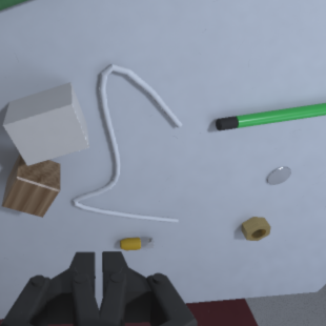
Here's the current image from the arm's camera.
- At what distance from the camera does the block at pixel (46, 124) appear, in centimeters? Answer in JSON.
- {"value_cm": 16.9}
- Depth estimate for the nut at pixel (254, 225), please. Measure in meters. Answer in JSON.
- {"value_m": 0.341}
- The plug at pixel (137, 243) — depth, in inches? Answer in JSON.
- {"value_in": 12.2}
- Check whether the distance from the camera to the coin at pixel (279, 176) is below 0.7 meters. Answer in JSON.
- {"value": true}
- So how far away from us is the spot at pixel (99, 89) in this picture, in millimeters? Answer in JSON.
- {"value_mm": 196}
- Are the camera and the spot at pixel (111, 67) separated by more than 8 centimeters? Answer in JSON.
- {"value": true}
